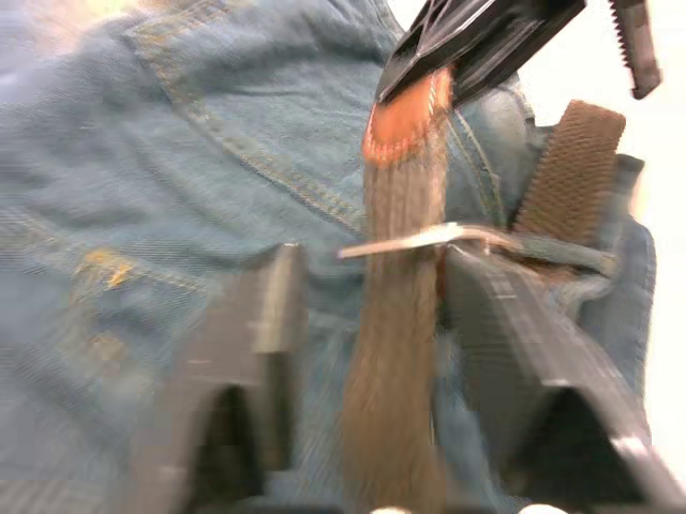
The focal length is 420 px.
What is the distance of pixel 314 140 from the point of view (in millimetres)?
223

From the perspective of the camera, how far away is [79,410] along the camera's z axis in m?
0.140

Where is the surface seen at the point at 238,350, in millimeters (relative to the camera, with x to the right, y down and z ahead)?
(-15, 14, 63)

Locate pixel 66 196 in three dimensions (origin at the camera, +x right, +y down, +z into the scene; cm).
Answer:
(-11.6, -2.5, 17.6)

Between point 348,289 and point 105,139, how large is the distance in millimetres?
130

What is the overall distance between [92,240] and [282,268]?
5.14 inches

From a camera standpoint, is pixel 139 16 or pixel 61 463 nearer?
pixel 61 463

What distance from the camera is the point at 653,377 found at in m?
0.192

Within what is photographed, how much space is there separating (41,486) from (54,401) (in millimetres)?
26

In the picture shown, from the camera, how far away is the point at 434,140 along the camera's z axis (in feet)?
0.359

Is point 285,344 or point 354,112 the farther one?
point 354,112

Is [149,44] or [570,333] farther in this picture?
[149,44]

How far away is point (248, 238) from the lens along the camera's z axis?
0.189 meters

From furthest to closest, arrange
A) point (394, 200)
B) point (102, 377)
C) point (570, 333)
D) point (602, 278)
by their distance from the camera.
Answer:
point (602, 278) > point (102, 377) > point (394, 200) > point (570, 333)

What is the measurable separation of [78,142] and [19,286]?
0.223 feet

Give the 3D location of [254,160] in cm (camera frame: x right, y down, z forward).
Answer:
(-4.4, -4.7, 21.0)

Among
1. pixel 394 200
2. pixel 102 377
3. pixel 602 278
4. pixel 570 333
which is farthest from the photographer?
pixel 602 278

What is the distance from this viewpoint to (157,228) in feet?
0.601

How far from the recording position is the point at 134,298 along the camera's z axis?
0.538 ft

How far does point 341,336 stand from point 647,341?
0.476 ft

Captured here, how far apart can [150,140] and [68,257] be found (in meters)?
0.067

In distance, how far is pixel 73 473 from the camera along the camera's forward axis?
132mm

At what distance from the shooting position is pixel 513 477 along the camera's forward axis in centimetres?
6.8
